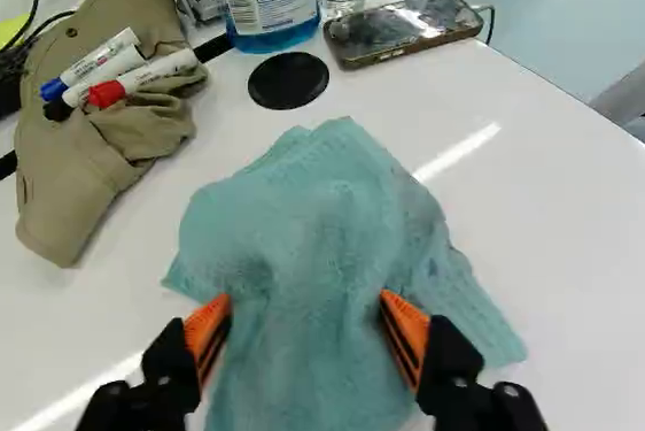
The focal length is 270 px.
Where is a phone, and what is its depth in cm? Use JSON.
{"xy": [405, 28], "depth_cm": 29.7}
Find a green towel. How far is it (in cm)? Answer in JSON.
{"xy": [319, 233], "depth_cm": 17.2}
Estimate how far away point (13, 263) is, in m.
0.249
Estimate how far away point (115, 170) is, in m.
0.252
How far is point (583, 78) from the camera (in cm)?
127.5
